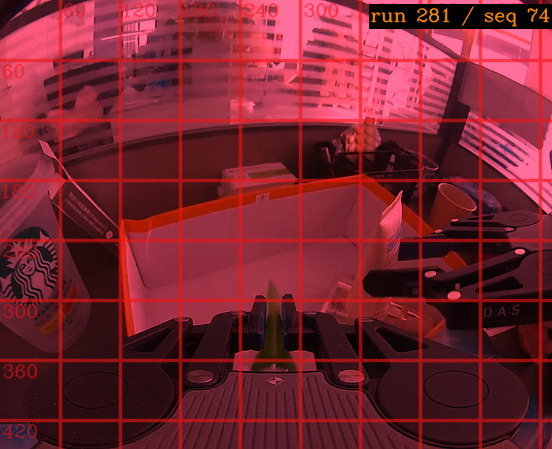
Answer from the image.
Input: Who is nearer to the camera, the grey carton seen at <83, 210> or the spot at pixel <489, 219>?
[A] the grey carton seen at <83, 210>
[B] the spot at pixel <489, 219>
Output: B
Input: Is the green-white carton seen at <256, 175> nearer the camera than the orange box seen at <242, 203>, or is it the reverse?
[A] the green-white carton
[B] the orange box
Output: B
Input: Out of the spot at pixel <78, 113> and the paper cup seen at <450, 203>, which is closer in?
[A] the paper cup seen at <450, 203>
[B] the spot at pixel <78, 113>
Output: B
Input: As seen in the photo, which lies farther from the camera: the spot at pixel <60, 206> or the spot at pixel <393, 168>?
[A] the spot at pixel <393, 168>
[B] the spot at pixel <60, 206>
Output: A
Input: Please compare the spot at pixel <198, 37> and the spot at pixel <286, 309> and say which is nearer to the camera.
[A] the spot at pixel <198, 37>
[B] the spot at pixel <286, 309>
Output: B
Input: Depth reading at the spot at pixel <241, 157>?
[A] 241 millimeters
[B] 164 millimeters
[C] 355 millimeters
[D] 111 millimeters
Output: C
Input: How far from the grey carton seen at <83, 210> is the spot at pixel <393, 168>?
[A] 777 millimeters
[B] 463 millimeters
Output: B
